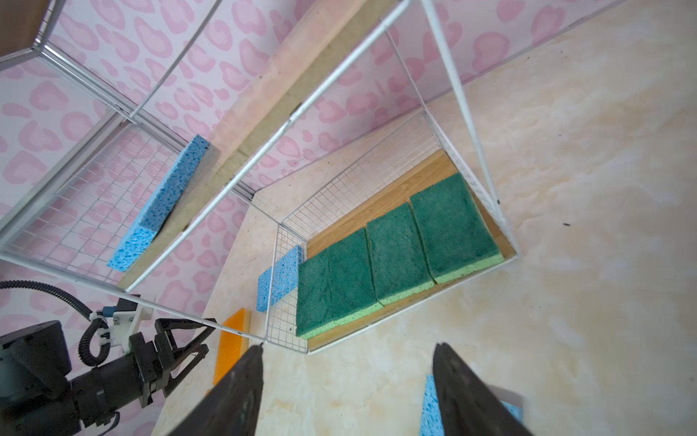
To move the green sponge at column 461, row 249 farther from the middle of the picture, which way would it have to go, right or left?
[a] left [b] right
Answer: [b]
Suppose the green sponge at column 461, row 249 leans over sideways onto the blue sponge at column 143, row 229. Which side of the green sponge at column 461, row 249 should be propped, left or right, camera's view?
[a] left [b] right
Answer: [a]
